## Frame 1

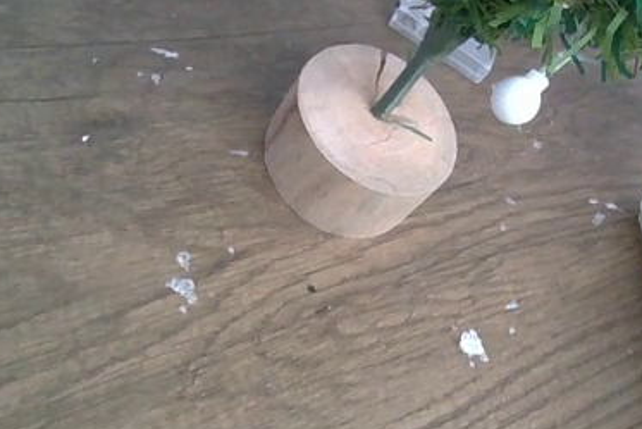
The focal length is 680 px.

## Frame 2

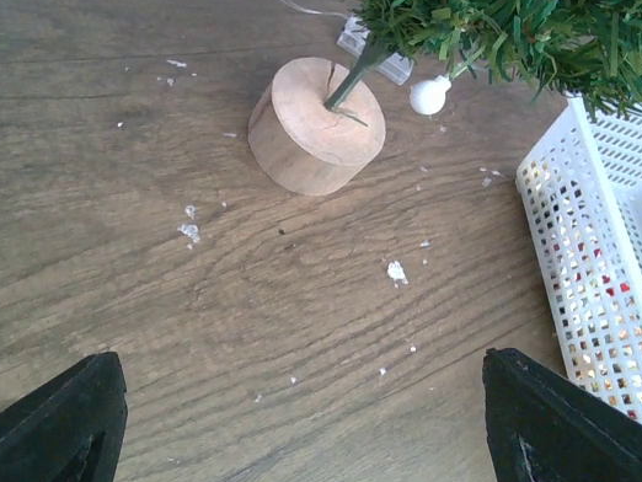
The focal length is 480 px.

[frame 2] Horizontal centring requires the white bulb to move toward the left.
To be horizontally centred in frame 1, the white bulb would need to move left.
